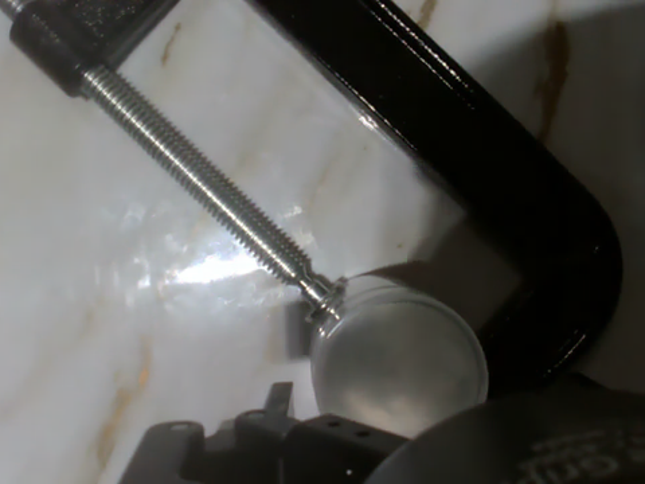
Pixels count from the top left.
- Distance from camera to the surface at (335, 148): does it exceed 20 cm?
A. No
B. Yes
- B
- Tell me how far into the scene the surface at (429, 252) sits, measured from the camera.
A. 21.1 cm
B. 10.3 cm
C. 30.2 cm
D. 14.8 cm
- C
- Distance of the surface at (402, 260) from camera < 16 cm?
A. No
B. Yes
- A
- Has the surface at (128, 270) got more than 10 cm of space between it and the camera?
A. No
B. Yes
- B
- Given 18 cm, is the surface at (280, 61) nearer the camera than that?
A. Yes
B. No
- B
- What's the camera's distance to the surface at (110, 354)?
A. 6.4 cm
B. 29.9 cm
C. 64.4 cm
D. 13.8 cm
- B
- The surface at (235, 229) is how far from the camera?
A. 62.1 cm
B. 29.0 cm
- B
